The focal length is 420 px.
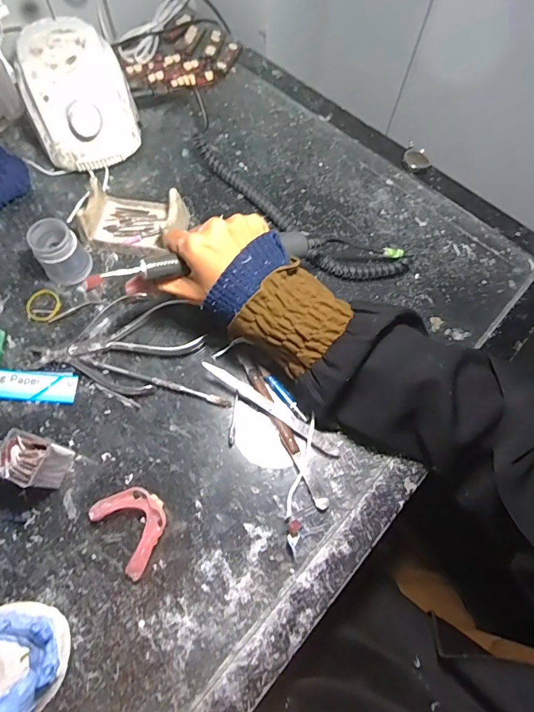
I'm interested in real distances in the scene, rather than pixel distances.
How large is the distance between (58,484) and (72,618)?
98 mm

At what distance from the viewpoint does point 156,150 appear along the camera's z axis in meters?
0.489

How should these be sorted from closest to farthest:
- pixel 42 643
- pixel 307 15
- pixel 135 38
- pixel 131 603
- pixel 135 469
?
pixel 42 643
pixel 131 603
pixel 135 469
pixel 135 38
pixel 307 15

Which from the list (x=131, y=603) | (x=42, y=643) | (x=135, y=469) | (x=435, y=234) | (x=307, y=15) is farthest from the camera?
(x=307, y=15)

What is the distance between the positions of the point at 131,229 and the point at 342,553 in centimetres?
36.5

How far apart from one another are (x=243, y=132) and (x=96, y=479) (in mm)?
418

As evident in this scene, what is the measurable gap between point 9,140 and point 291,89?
0.346m

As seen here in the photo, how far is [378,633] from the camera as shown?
0.367 m

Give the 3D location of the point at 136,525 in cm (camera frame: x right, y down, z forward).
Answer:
(-10.6, 13.7, 34.1)

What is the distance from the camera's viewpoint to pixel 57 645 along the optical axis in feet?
0.970

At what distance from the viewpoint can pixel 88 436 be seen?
363 mm

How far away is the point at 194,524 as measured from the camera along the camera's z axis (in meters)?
0.339

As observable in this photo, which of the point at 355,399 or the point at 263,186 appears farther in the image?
the point at 263,186

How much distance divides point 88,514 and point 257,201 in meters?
0.343

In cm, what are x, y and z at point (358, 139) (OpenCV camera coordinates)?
(11.1, -26.4, 51.1)

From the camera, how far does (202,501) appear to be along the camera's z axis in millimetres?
347

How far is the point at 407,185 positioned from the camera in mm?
485

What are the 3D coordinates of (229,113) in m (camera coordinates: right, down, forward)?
(-0.046, -0.296, 0.514)

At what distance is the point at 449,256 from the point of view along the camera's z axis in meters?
0.451

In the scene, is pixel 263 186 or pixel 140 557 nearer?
pixel 140 557

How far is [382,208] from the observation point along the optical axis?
47.2cm

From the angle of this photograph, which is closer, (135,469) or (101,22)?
(135,469)

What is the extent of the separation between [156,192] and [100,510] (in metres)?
0.329
